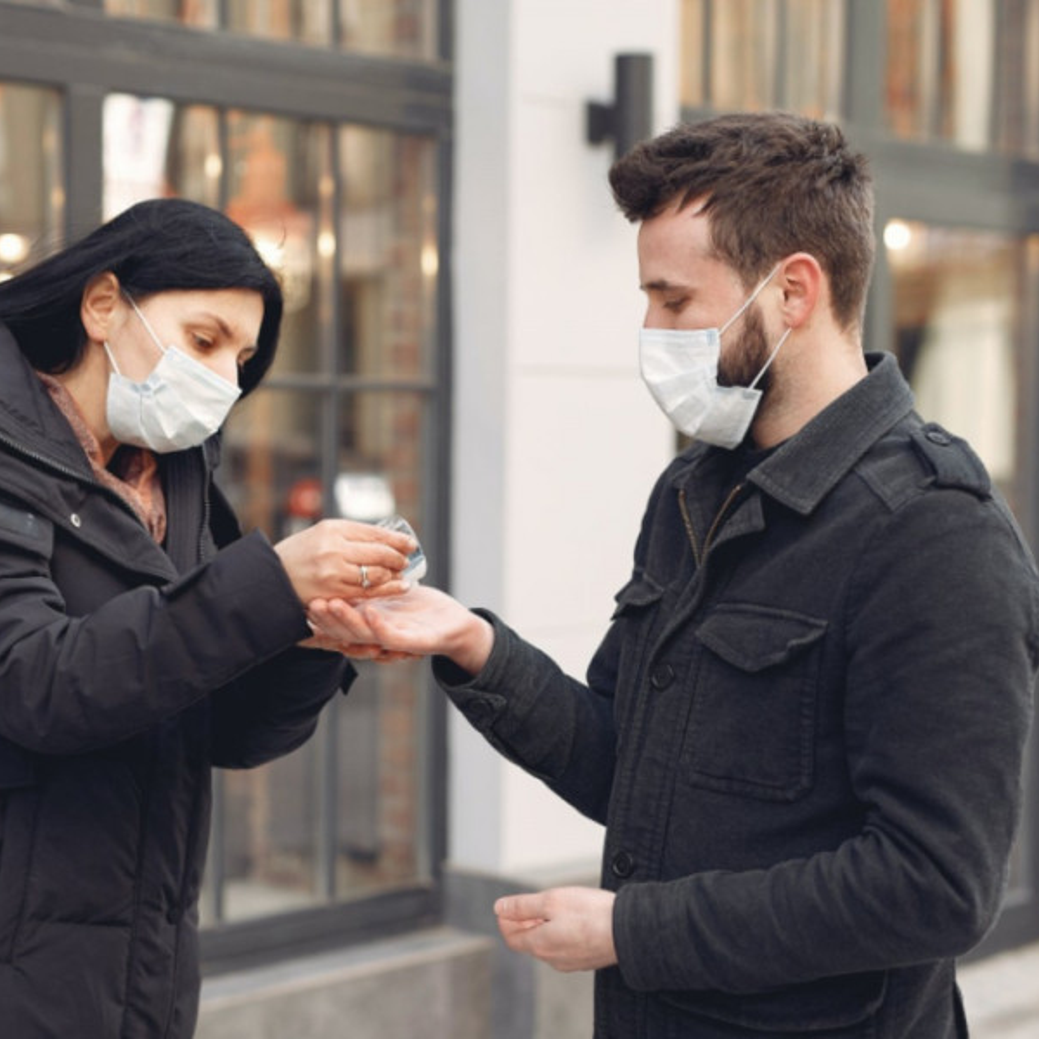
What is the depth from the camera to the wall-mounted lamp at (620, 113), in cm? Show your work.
Edge pixels: (619, 52), (619, 157)
True size across the view ~ 27.3 cm
Apparent size = 157 - 52 = 105 px
Focal length ~ 1790 px
Distance = focal length * true size / apparent size = 1790 * 27.3 / 105 = 465.4 cm
